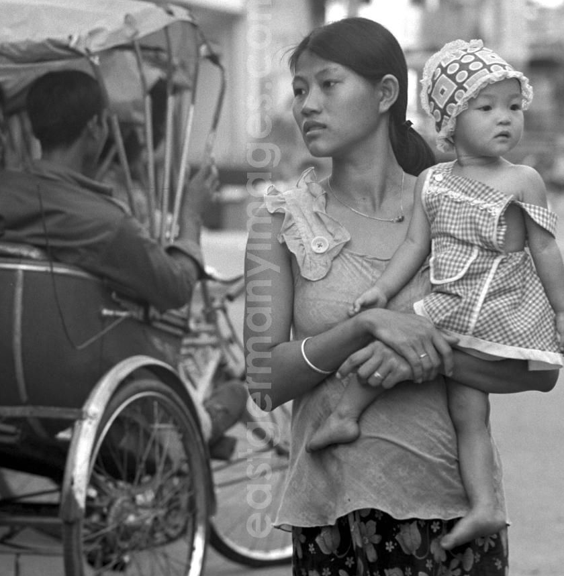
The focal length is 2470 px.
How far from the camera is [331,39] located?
4685 millimetres

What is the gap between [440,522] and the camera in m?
4.57

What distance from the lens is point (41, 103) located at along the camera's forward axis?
25.1 ft

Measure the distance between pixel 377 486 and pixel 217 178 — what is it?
4440 mm

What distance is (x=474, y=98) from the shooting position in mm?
4506

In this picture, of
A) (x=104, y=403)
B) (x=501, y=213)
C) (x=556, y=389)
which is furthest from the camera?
(x=556, y=389)

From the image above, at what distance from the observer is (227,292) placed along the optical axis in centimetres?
930

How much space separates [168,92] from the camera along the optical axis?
28.0ft

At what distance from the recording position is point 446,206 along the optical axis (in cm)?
451

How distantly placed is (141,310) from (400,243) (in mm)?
3015

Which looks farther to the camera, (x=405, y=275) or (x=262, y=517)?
(x=262, y=517)

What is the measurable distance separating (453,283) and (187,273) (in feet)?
10.7

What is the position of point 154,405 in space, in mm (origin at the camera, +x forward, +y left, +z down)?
(7694, 397, 366)

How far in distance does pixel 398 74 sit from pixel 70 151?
9.95 ft

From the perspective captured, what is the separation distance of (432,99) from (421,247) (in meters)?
0.29

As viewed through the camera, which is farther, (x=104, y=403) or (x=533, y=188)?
(x=104, y=403)

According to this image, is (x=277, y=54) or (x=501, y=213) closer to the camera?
(x=501, y=213)

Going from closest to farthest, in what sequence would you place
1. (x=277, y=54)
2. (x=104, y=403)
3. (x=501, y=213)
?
1. (x=501, y=213)
2. (x=277, y=54)
3. (x=104, y=403)

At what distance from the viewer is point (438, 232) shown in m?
4.54

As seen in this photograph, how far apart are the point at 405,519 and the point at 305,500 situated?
0.23 m

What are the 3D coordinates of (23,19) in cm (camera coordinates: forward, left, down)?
(735, 77, -80)

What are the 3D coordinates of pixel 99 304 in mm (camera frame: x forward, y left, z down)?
(7317, 542, 50)

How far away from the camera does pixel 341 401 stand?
456 cm
